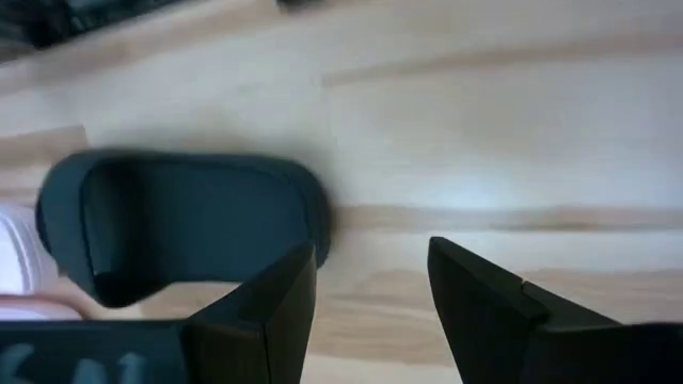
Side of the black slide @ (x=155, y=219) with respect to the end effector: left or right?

Left, I think.

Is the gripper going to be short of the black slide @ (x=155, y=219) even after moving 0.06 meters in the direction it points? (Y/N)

Y

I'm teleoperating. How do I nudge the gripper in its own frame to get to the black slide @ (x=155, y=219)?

Go 0.147 meters to the left, 0.046 meters down and 0.130 meters forward.

